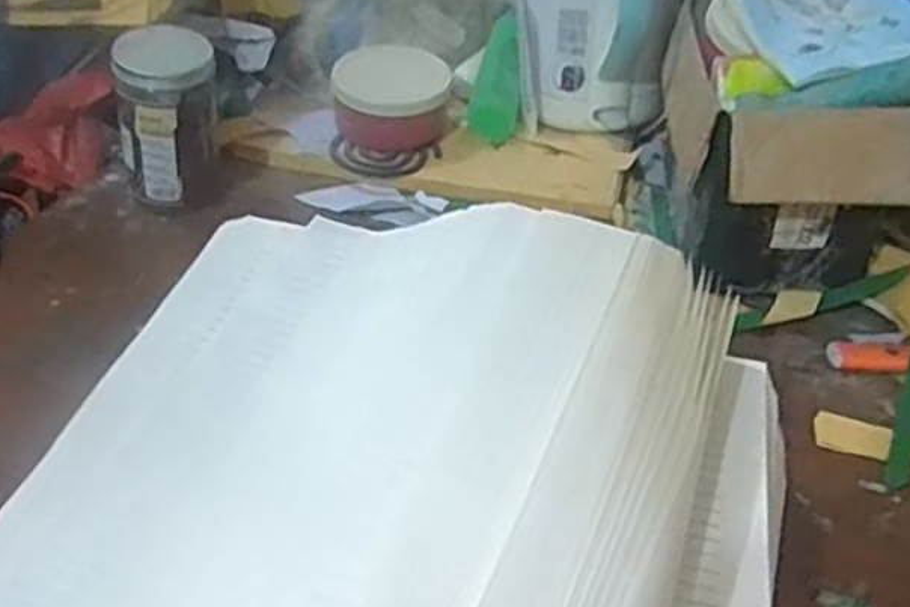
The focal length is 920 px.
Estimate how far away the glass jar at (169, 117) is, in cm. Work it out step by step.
Edge pixels: (156, 23), (180, 209)
Real size ≈ 16.0 cm
Size in the image = √((180 − 156)² + (209 − 23)²) = 188 px
Depth = focal length × real size ÷ size in the image = 920 × 16.0 ÷ 188 = 78.3 cm
